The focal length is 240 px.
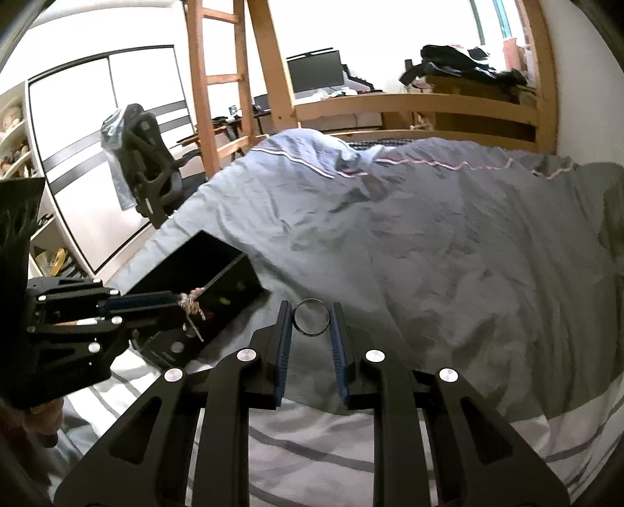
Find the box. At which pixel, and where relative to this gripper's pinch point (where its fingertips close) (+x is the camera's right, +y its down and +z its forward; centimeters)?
[203, 269], offset (-17.2, -0.9, 22.3)

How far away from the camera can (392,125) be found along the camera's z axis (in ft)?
5.124

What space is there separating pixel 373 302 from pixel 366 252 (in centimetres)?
7.9

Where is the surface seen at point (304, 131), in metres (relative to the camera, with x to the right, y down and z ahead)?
(-0.022, -0.353, 0.645)

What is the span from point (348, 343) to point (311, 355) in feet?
0.491

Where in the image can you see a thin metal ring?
(311, 317)

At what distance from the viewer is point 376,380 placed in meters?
0.072

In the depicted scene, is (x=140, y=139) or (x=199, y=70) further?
(x=140, y=139)

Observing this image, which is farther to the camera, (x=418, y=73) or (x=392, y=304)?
(x=418, y=73)

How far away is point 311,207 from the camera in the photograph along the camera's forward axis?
17.49 inches

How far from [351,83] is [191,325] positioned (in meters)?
2.039

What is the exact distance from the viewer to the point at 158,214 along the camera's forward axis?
1304 mm

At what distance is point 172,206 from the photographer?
1.359 metres

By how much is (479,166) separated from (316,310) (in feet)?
1.654

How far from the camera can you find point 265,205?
0.452 metres

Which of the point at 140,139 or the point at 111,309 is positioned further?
the point at 140,139

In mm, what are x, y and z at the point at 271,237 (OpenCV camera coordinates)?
(-66, -24, 388)

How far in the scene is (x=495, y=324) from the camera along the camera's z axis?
0.595 feet

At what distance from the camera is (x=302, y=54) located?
148.3cm
